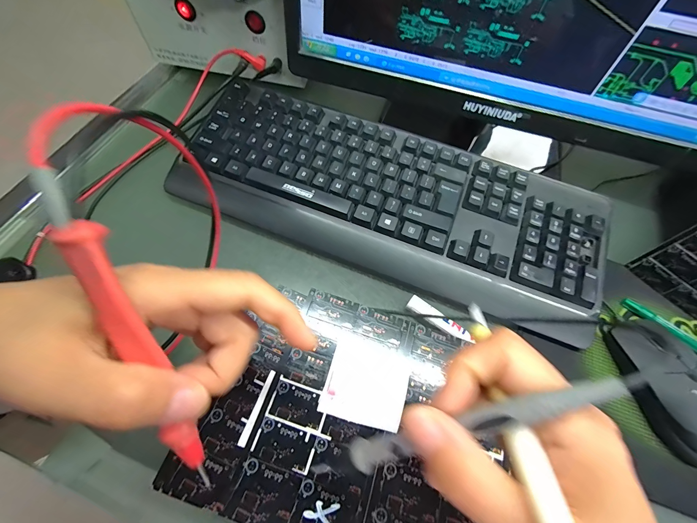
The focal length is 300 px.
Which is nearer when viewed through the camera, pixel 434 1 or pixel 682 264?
pixel 434 1

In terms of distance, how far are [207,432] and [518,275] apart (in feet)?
0.910

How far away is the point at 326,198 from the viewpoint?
30.3 centimetres

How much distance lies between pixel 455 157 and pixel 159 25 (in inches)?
14.67

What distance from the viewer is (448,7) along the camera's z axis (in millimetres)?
257

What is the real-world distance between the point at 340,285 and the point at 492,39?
0.840 ft

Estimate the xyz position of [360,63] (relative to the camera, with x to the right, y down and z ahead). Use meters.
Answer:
(0.012, -0.202, 0.311)

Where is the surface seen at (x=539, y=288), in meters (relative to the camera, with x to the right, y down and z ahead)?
(0.174, 0.025, 0.277)

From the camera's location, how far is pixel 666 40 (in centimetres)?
23.4

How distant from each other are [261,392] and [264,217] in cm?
16.8

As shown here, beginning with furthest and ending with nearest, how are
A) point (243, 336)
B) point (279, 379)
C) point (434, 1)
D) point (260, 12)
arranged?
point (260, 12) > point (434, 1) > point (279, 379) > point (243, 336)

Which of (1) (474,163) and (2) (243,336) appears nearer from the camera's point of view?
(2) (243,336)

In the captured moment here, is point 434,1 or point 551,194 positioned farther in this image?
point 551,194

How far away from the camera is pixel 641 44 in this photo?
24.0 cm

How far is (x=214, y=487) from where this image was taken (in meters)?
0.185

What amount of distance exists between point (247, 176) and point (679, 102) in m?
0.391

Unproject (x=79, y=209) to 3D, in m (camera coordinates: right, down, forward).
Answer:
(-0.267, -0.052, 0.303)

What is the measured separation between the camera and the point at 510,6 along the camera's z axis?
0.245 m

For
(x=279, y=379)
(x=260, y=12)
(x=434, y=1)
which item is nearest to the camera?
(x=279, y=379)

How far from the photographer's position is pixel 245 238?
11.94 inches

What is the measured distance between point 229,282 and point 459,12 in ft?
0.957

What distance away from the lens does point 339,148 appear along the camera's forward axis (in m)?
0.321

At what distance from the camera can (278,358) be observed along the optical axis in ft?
0.727
